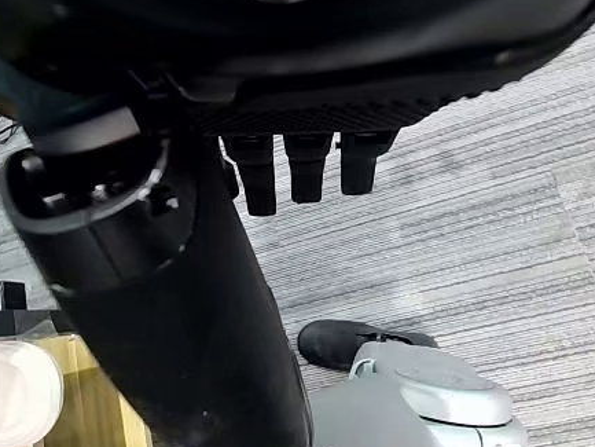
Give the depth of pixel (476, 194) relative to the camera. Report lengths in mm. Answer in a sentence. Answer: From the lens, pixel (476, 194) is about 609 mm away.
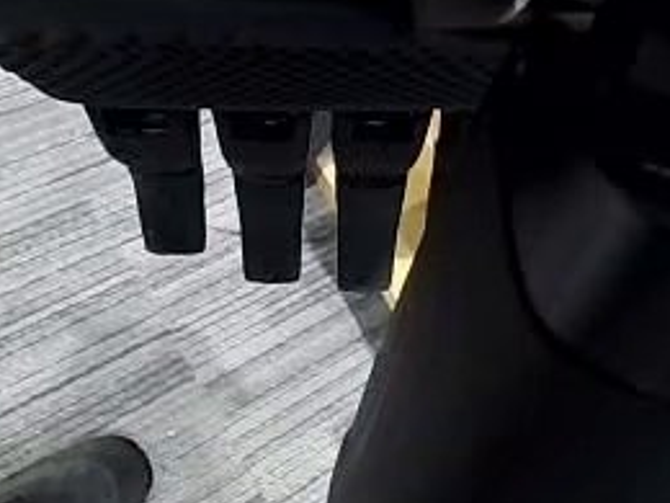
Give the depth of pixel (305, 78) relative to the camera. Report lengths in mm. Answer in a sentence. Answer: From the lens, pixel (305, 78) is about 83 mm away.
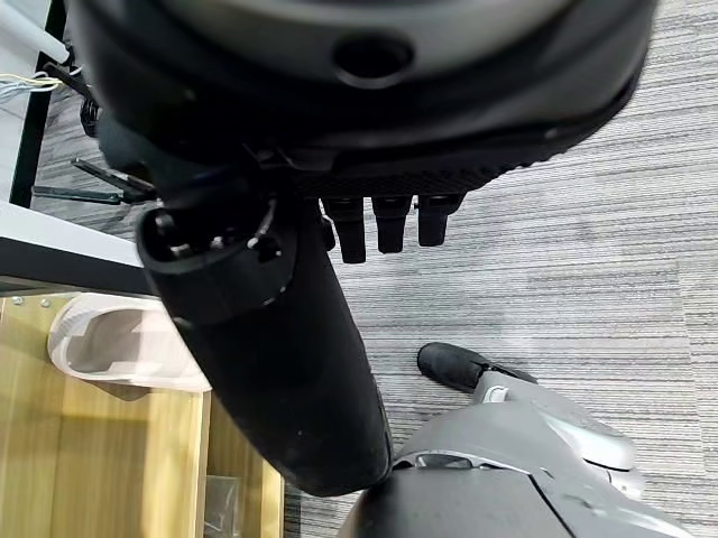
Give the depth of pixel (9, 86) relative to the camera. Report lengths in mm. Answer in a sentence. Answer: From the lens, pixel (9, 86) is about 845 mm away.
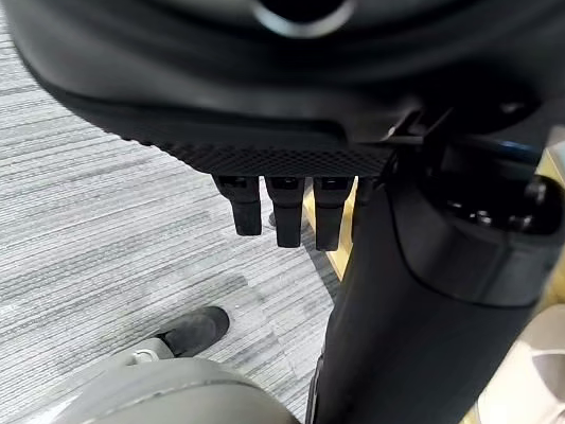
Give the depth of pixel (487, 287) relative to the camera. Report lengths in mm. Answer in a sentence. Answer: From the lens, pixel (487, 287) is about 45 mm away.
